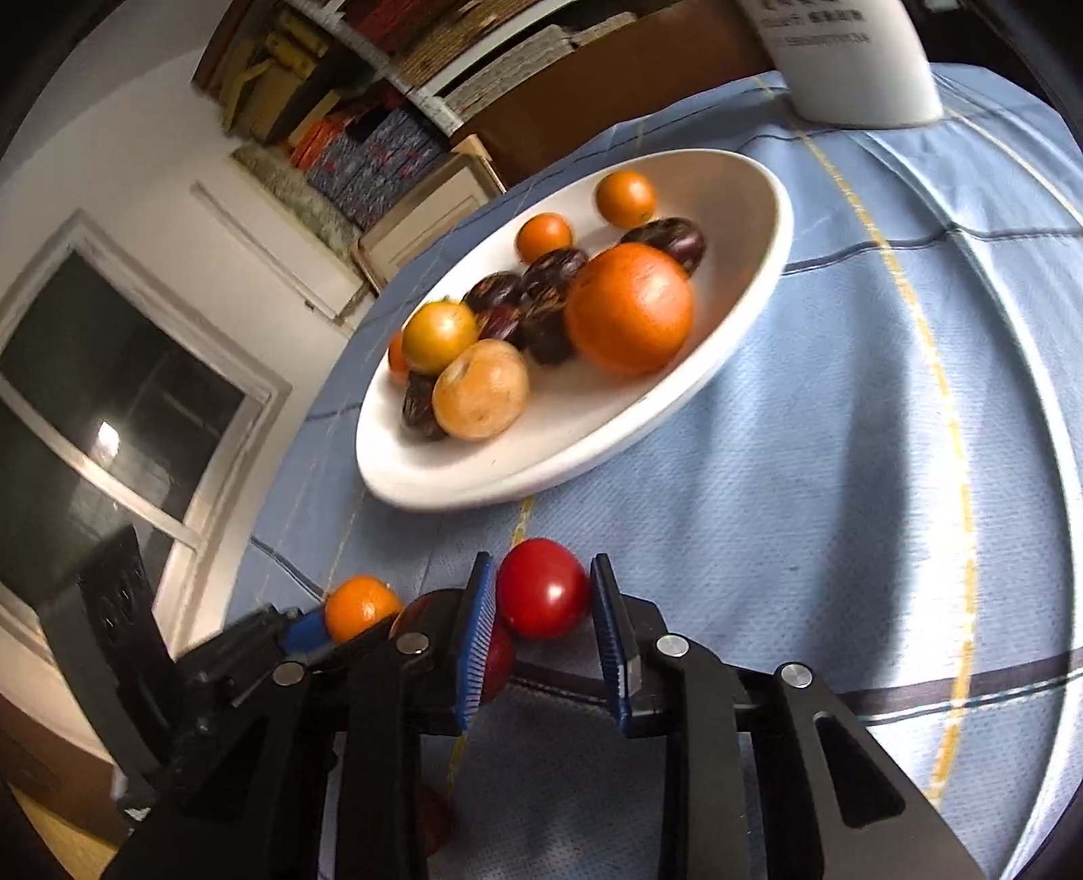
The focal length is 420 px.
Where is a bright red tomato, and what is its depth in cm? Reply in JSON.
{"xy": [541, 589], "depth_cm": 11.2}
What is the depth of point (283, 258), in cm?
111.1
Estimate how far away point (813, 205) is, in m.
0.149
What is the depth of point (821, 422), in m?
0.106
